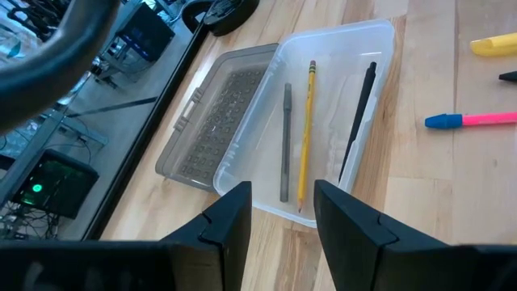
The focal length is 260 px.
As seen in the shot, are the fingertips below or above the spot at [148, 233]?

Above

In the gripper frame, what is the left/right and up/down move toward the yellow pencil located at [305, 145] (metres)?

Right by 0.035 m and down by 0.033 m

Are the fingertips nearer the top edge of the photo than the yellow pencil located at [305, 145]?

No

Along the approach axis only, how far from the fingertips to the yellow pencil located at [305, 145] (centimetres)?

15.4 cm

